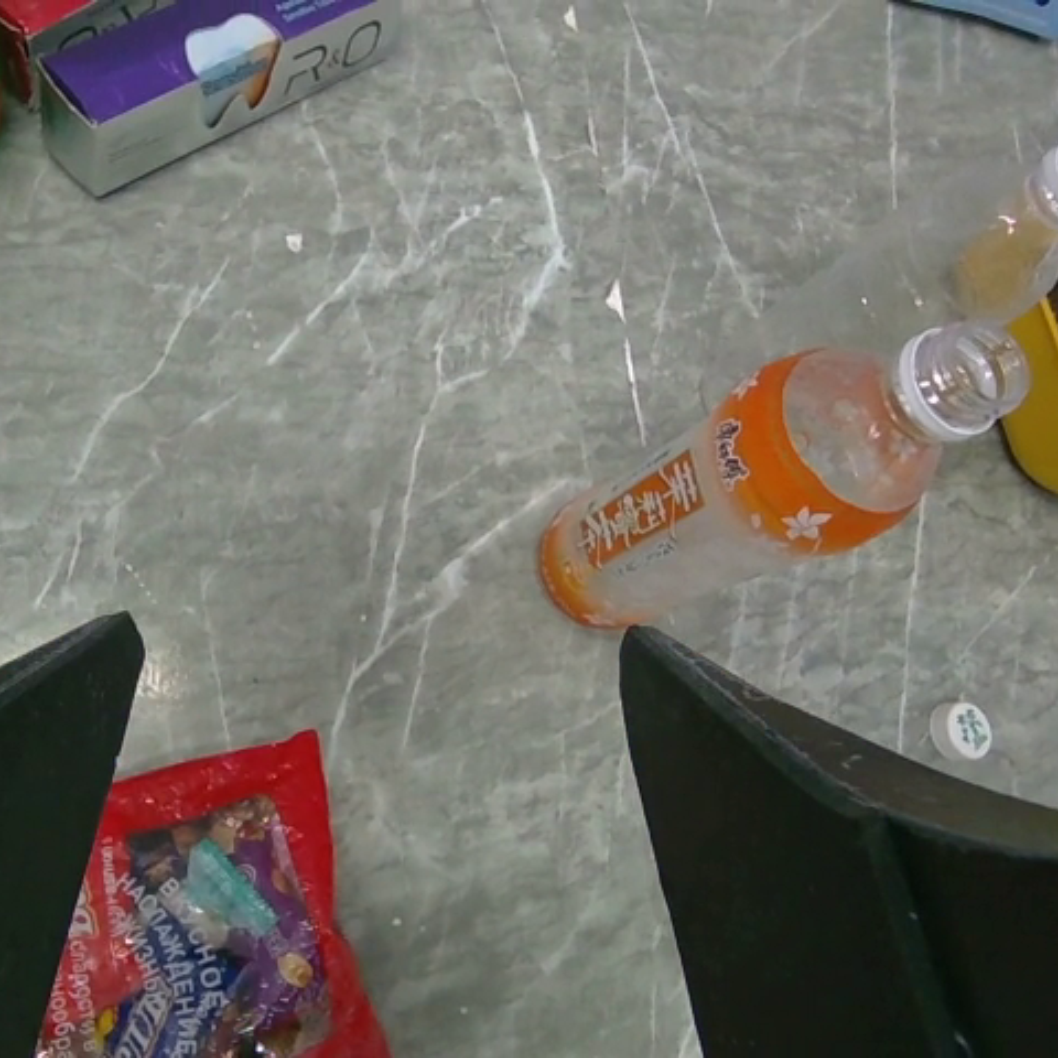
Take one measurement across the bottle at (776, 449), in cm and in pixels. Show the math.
Physical span ≈ 5.9 cm
Endpoints: (750, 377), (815, 555)
Span in the image = √((815 - 750)² + (555 - 377)²) = 189 px
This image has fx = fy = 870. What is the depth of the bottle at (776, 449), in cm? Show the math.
Distance from the camera = focal length × physical span / span in the image = 870 × 5.9 / 189 = 27.2 cm
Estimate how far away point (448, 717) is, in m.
0.380
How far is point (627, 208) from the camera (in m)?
0.494
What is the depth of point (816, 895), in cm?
7.7
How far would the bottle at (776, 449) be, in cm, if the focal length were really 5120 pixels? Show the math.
Distance from the camera = focal length × physical span / span in the image = 5120 × 5.9 / 189 = 159.8 cm
